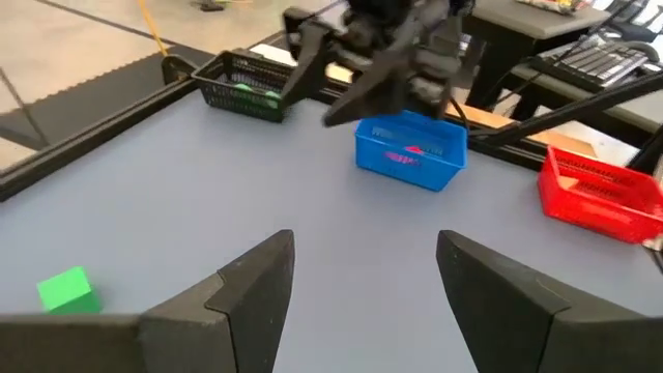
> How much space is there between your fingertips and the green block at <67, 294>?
264 millimeters
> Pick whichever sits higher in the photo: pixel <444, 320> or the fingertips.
the fingertips
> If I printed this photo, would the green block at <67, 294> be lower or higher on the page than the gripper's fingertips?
lower
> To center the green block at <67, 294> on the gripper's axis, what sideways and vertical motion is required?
left: 213 millimeters, then down: 106 millimeters
